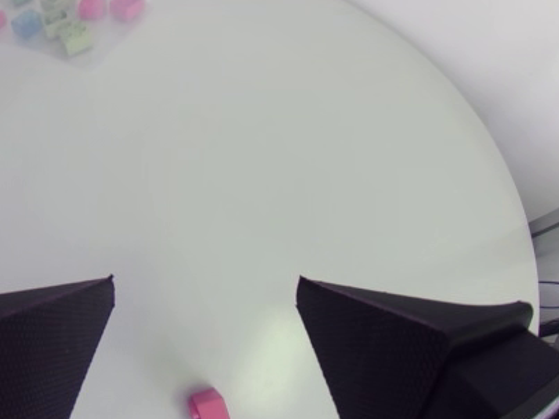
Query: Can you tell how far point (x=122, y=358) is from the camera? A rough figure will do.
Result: Approximately 193 mm
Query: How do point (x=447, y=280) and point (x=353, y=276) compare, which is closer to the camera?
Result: Point (x=353, y=276)
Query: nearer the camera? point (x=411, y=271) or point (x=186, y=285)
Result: Point (x=186, y=285)
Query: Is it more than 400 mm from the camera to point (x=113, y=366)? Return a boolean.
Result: False
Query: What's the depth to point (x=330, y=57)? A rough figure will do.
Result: Approximately 392 mm
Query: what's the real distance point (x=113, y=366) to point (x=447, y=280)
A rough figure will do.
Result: Approximately 354 mm
